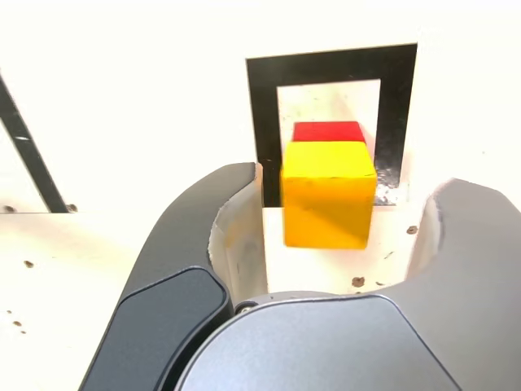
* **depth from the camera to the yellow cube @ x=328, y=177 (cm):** 13
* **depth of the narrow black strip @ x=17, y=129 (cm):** 24
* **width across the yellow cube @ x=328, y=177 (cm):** 4
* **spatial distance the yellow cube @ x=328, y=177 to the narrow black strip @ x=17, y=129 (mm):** 239
